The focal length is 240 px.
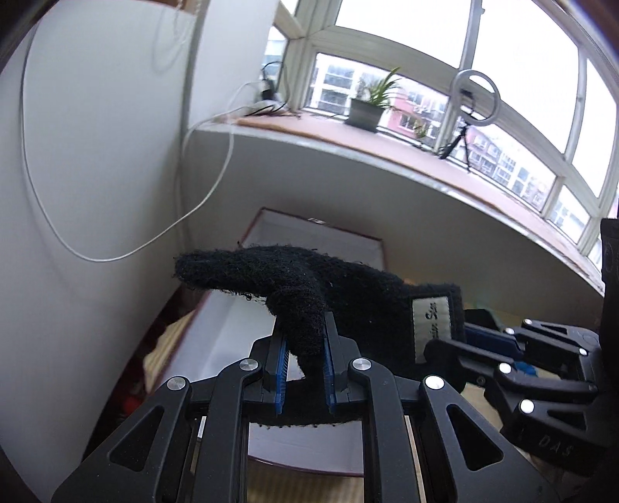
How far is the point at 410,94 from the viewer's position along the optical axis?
75.9cm

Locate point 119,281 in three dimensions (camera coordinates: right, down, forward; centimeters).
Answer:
(-26.2, 3.3, 26.0)

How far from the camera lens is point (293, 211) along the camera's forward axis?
366 millimetres

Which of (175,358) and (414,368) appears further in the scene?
(175,358)

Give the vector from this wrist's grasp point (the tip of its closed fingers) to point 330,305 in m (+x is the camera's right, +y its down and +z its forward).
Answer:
(0.015, -0.006, 0.008)

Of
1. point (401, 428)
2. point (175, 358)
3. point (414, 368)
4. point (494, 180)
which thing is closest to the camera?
point (401, 428)

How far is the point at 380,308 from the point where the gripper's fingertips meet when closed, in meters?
0.048

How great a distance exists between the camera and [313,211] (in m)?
0.361

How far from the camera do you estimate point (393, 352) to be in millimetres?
130

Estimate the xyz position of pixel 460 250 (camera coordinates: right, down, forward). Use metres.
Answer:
(0.269, -0.013, 0.352)

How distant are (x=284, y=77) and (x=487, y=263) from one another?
3.104ft

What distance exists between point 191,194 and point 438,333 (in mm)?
405

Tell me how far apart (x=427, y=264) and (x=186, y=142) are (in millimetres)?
452

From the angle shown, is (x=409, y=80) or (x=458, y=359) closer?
(x=458, y=359)

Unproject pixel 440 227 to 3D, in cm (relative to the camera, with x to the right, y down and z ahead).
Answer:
(21.6, -4.9, 33.6)

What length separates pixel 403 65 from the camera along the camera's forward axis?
25.94 inches

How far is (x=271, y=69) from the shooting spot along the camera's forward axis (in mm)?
510

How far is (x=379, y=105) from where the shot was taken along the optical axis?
747mm

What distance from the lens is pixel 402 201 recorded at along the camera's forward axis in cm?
32.6

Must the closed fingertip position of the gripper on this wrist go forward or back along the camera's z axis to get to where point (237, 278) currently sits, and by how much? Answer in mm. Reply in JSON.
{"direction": "back", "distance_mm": 30}

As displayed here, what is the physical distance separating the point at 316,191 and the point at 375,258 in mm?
130

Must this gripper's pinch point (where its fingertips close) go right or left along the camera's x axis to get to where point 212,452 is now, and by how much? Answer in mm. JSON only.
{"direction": "left", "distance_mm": 22}

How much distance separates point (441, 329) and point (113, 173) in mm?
346

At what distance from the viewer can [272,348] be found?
8.8cm

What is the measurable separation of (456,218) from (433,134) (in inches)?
30.71

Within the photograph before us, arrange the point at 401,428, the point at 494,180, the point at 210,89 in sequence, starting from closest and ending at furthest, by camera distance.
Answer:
the point at 401,428, the point at 210,89, the point at 494,180

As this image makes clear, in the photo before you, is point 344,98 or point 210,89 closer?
point 210,89
